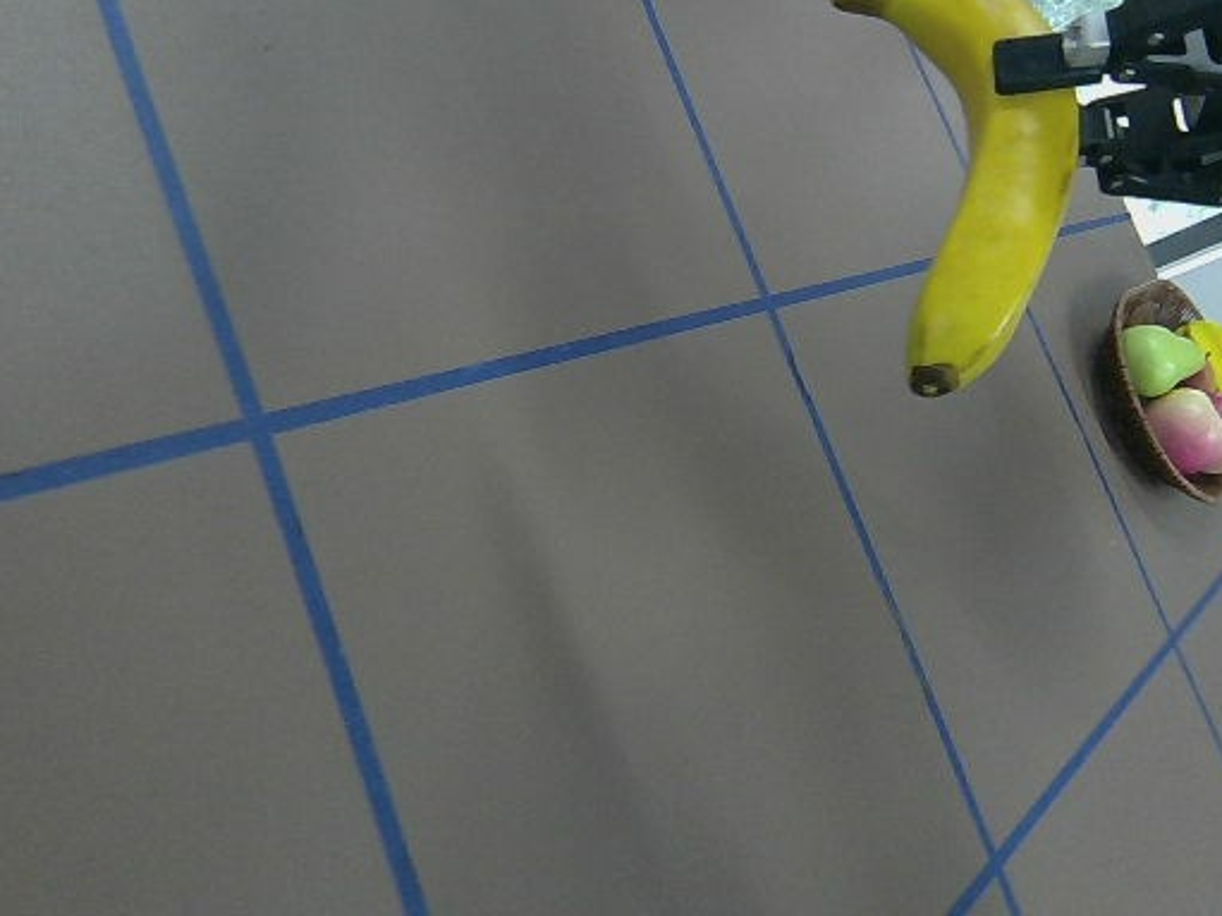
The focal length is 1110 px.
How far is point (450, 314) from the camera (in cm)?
57.0
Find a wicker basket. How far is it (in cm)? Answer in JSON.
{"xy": [1153, 304], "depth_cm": 118.9}
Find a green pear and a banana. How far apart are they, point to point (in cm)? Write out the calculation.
Green pear: at (1161, 355), depth ≈ 105.4 cm
Banana: at (1022, 228), depth ≈ 40.0 cm
Gap across the image ≈ 36.6 cm
Depth gap = 105.4 − 40.0 = 65.4 cm
Straight-line distance = √(gap across the image² + depth gap²) = √(36.6² + 65.4²) = 74.9 cm
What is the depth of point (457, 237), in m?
0.591
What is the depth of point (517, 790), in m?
0.498
